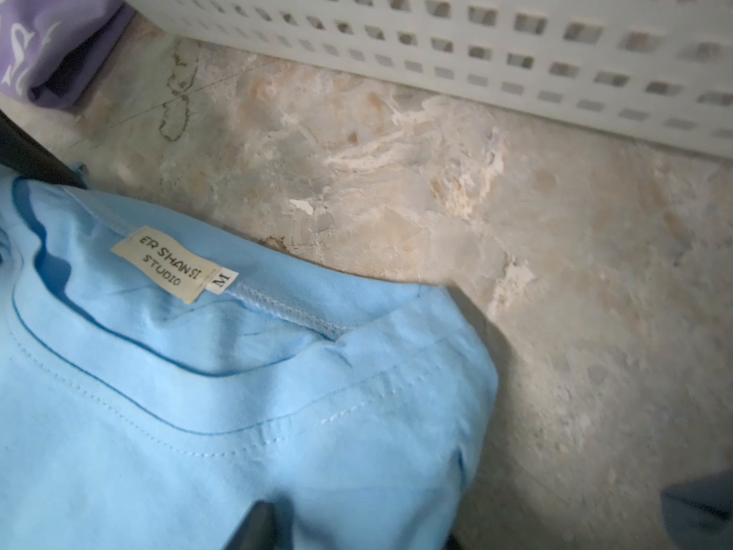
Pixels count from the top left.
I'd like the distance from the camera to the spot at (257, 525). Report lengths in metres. 0.076 metres.
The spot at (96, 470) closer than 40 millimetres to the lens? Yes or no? no
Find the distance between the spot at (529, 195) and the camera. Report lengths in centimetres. It's roughly 11.5 centimetres from the lens.
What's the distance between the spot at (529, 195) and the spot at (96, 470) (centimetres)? Just about 16.8 centimetres.
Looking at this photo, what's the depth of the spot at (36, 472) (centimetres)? The depth is 10.6 centimetres.
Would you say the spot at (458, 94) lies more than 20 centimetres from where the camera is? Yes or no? no
